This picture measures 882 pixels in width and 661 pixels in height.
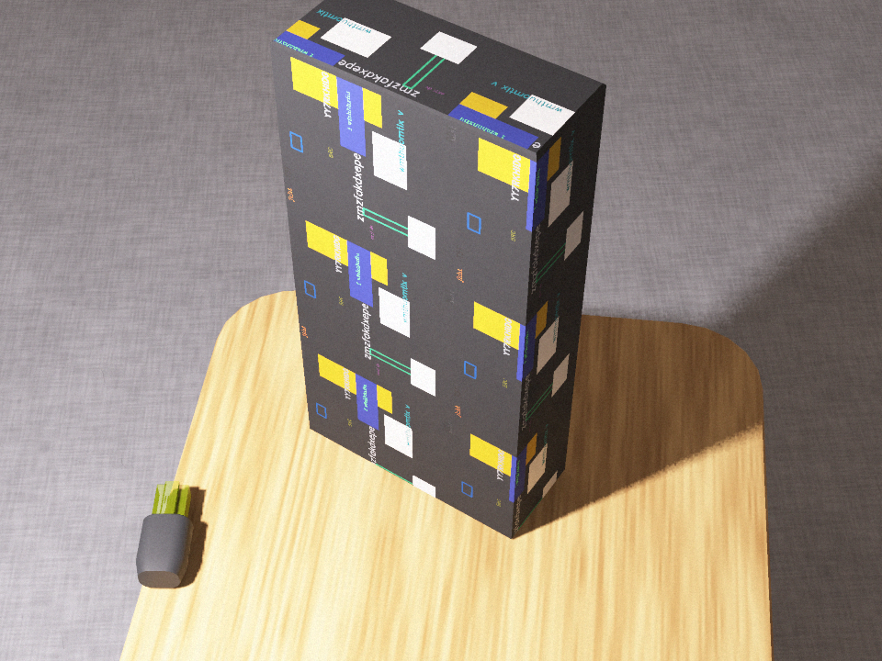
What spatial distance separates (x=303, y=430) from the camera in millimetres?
554

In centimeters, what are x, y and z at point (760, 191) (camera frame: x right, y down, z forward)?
(21.1, -9.2, 95.3)

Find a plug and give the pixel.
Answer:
(165,538)

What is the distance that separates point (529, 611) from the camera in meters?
0.500

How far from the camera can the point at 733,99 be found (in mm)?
1018

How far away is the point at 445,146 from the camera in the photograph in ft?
1.328

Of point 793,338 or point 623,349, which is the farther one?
point 793,338

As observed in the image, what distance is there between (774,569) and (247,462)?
334 mm

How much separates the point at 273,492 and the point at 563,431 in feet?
0.360

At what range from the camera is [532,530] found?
52.3cm

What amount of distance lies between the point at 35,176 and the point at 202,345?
7.79 inches

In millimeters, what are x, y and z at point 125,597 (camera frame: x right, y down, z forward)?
(-162, 137, 742)

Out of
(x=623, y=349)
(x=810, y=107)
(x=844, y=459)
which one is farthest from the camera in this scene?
(x=810, y=107)

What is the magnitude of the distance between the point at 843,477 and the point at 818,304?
0.132 metres

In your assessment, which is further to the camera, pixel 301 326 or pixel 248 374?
pixel 248 374

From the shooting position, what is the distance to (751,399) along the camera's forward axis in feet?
1.851

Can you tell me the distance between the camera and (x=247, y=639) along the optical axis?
49.2cm

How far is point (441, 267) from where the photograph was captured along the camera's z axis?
44.1 cm
